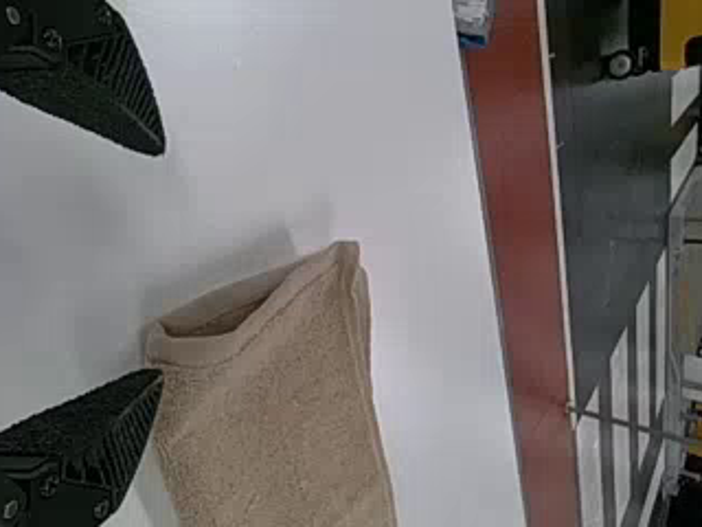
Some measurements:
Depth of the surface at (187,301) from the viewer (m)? I'd say 0.259 m.
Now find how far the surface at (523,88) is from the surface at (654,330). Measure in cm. About 402.1 cm, straight-line.
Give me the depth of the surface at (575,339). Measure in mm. The surface at (575,339) sits about 3304 mm away.
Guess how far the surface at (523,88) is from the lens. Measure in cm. 247.3 cm or so.
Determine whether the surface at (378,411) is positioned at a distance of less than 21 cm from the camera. no
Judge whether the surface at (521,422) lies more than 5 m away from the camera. no
